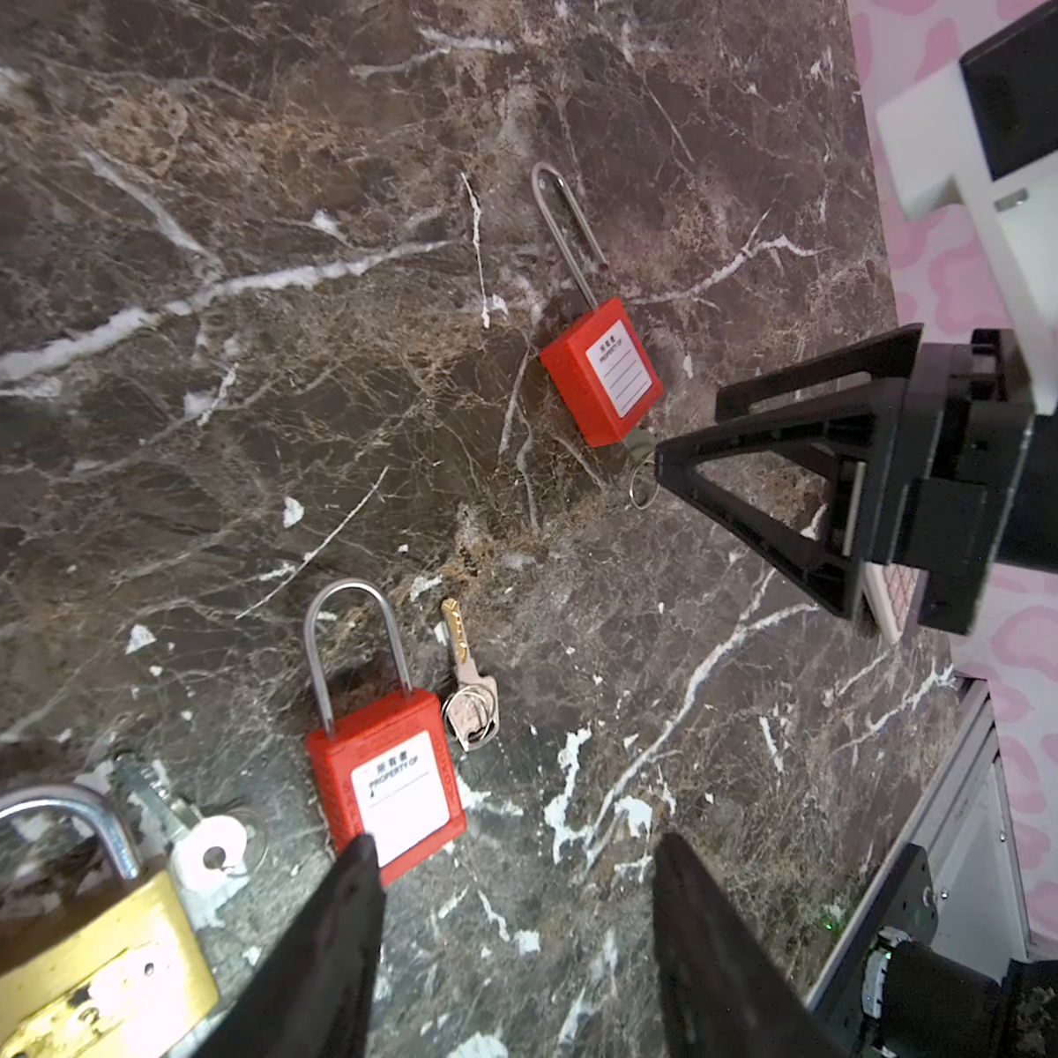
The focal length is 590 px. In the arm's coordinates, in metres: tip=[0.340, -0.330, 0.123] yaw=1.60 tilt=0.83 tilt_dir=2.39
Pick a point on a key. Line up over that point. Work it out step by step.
Key: at (474, 703)
Where the gripper would land: (284, 733)
Error right in the picture ≈ 0.067 m
Error up in the picture ≈ 0.002 m
Picture right, in the arm's axes = (cos(yaw), sin(yaw)) = (cos(1.60), sin(1.60)) = (-0.029, 1.000)
Picture up, in the arm's axes = (-sin(yaw), cos(yaw)) = (-1.000, -0.029)
Move = error right · picture right + error up · picture up = 0.067 · (-0.029, 1.000) + 0.002 · (-1.000, -0.029) = (-0.004, 0.067) m
New position = tip + move = (0.340, -0.330) + (-0.004, 0.067) = (0.336, -0.263) m
Length of the move = √((-0.004)² + 0.067²) = 0.067 m
Lined up to begin with (within 0.02 m)? 0.067 ≥ 0.02, so no
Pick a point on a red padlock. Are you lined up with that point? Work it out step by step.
Red padlock: at (380, 755)
Where the gripper would land: (284, 733)
Error right in the picture ≈ 0.022 m
Error up in the picture ≈ -0.005 m
Picture right, in the arm's axes = (cos(yaw), sin(yaw)) = (cos(1.60), sin(1.60)) = (-0.029, 1.000)
Picture up, in the arm's axes = (-sin(yaw), cos(yaw)) = (-1.000, -0.029)
Move = error right · picture right + error up · picture up = 0.022 · (-0.029, 1.000) + (-0.005) · (-1.000, -0.029) = (0.004, 0.022) m
New position = tip + move = (0.340, -0.330) + (0.004, 0.022) = (0.344, -0.308) m
Length of the move = √(0.004² + 0.022²) = 0.022 m
Lined up (within 0.02 m)? 0.022 ≥ 0.02, so no
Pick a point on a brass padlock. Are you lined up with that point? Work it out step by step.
Brass padlock: at (104, 986)
Where the gripper would land: (284, 733)
Error right in the picture ≈ -0.045 m
Error up in the picture ≈ -0.046 m
Picture right, in the arm's axes = (cos(yaw), sin(yaw)) = (cos(1.60), sin(1.60)) = (-0.029, 1.000)
Picture up, in the arm's axes = (-sin(yaw), cos(yaw)) = (-1.000, -0.029)
Move = error right · picture right + error up · picture up = -0.045 · (-0.029, 1.000) + (-0.046) · (-1.000, -0.029) = (0.047, -0.044) m
New position = tip + move = (0.340, -0.330) + (0.047, -0.044) = (0.387, -0.374) m
Length of the move = √(0.047² + (-0.044)²) = 0.064 m
Lined up (within 0.02 m)? 0.064 ≥ 0.02, so no
